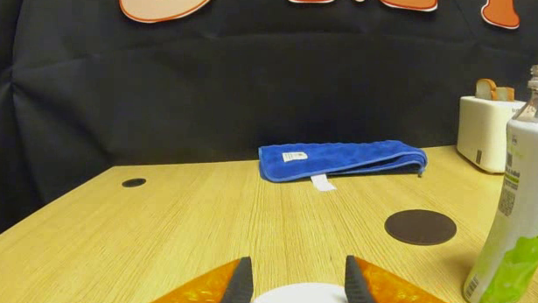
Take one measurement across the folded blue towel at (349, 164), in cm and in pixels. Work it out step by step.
Actual span ≈ 34.9 cm
Edges: (259, 168), (427, 162)
Span in the image = √((427 − 259)² + (168 − 162)²) = 168 px
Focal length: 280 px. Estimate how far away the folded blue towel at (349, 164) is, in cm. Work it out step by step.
Depth = focal length × actual span / span in the image = 280 × 34.9 / 168 = 58.2 cm
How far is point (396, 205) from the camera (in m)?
0.403
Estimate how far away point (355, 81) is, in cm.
61.2
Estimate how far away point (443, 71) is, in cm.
57.7
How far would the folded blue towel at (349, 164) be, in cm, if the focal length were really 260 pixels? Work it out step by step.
Depth = focal length × actual span / span in the image = 260 × 34.9 / 168 = 54.0 cm
